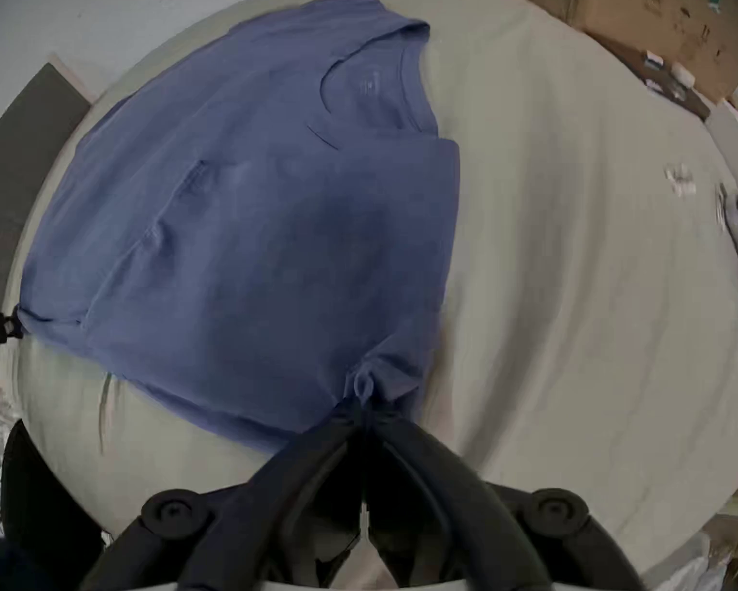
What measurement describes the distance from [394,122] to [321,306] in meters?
0.12

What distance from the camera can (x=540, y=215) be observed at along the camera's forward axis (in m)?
0.12

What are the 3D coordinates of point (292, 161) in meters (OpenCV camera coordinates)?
(-0.045, -0.080, 0.146)

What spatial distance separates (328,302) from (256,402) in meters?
0.06

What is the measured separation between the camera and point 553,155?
12.4 cm

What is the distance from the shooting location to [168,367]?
129mm

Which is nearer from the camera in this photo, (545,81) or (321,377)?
(321,377)

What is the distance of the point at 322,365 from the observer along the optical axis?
4.83 inches

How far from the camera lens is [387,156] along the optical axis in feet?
0.46

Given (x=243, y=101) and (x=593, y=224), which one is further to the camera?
(x=243, y=101)

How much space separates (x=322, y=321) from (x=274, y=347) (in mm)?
27

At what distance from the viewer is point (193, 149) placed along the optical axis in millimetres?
156

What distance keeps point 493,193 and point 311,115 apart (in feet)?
0.41

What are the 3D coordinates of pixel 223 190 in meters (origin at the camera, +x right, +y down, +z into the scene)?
(-0.091, -0.066, 0.148)

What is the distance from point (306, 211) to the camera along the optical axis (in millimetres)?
138

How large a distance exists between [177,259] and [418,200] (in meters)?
0.15

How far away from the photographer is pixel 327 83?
15.9 cm

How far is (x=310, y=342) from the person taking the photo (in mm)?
125

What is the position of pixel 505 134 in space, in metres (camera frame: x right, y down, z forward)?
(0.082, -0.095, 0.132)

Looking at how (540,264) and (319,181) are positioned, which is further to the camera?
(319,181)

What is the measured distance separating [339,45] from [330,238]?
0.18 metres
